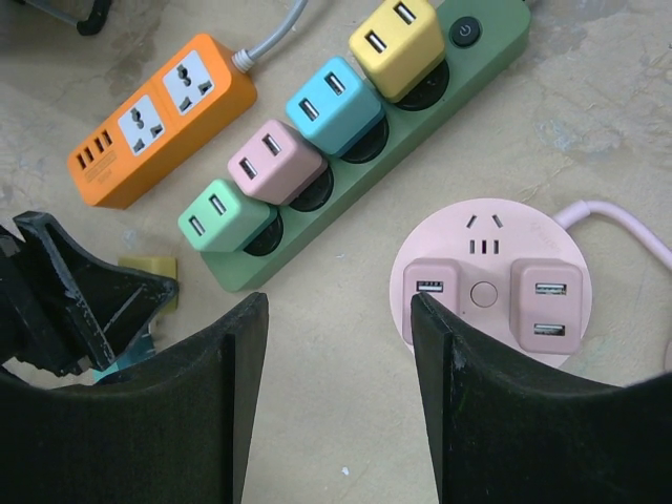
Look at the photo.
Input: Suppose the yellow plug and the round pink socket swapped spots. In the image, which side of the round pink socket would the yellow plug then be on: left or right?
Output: Right.
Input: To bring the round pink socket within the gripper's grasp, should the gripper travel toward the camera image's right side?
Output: Yes.
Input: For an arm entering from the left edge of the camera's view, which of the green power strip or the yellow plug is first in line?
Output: The yellow plug.
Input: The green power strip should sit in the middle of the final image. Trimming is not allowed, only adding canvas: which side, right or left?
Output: Right.
